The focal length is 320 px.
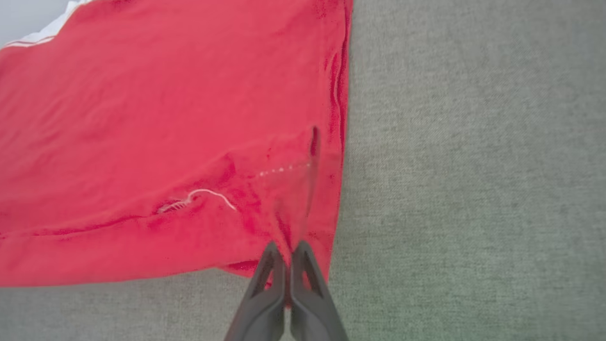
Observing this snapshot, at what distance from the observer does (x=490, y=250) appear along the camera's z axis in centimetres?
14.1

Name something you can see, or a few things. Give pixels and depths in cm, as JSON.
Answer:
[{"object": "garment", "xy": [131, 124], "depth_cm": 22.6}]

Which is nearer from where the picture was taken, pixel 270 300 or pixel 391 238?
pixel 270 300

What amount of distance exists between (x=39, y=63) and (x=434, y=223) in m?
0.394

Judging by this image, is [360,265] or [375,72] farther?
[375,72]

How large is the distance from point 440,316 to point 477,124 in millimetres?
95

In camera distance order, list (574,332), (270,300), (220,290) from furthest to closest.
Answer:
(220,290)
(574,332)
(270,300)

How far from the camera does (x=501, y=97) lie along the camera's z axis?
166 millimetres

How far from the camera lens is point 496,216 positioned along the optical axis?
0.476 ft

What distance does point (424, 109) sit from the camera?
173 mm

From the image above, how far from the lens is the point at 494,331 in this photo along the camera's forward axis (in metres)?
0.130

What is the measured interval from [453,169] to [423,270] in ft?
0.167

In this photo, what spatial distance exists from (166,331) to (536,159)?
0.211 metres

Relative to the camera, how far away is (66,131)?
24.3 cm

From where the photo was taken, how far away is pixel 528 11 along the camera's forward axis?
0.185 m

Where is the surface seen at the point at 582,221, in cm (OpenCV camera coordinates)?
(12.0, 2.2, 13.7)

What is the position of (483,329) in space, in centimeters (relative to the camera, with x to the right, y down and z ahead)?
(7.6, 6.7, 13.1)

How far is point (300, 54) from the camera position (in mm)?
205
